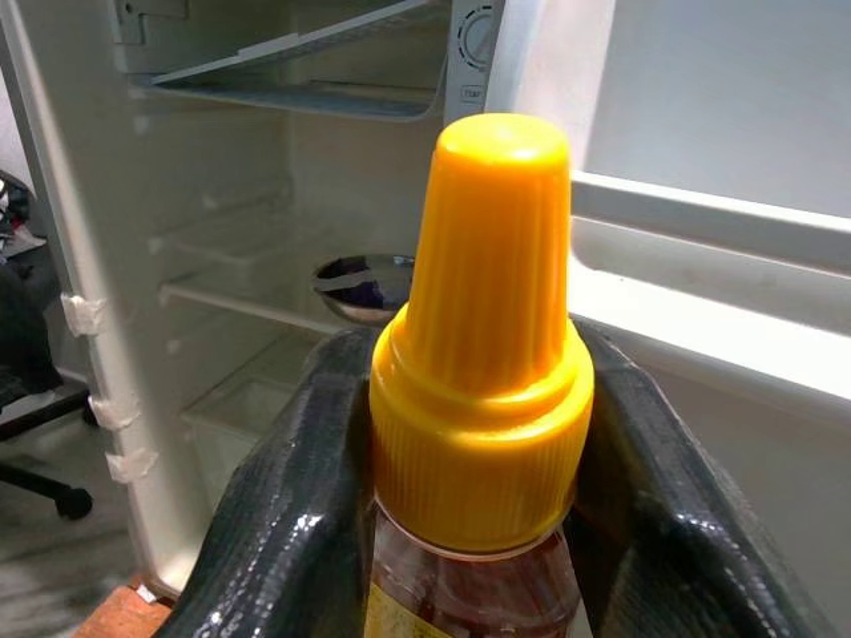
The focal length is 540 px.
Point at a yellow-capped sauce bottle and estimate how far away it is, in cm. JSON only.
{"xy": [480, 386], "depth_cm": 6.0}
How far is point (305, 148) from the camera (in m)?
0.753
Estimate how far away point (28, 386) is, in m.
0.891
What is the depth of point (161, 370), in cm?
64.0
